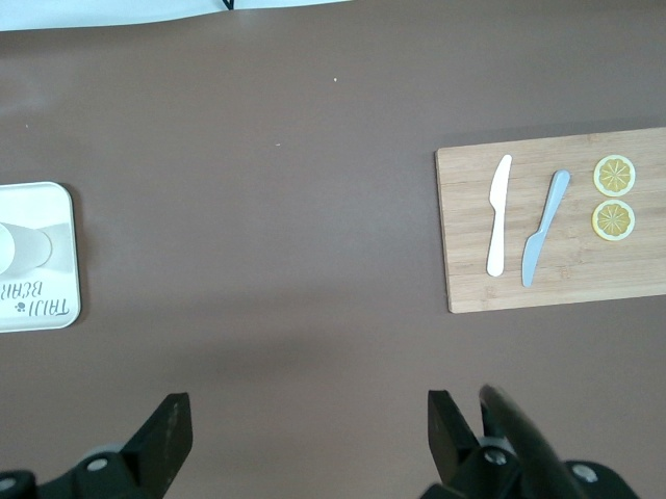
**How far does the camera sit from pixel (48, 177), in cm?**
Estimated at 60.4 centimetres.

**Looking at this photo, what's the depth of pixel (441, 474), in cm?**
12.6 centimetres, roughly.

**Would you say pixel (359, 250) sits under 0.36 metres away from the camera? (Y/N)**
N

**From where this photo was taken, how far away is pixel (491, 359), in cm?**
It's 59.0 centimetres away.

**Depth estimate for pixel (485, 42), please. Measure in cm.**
Pixel (485, 42) sits about 58.3 centimetres away.

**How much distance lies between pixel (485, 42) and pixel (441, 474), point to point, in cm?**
About 62.0 centimetres, straight-line.

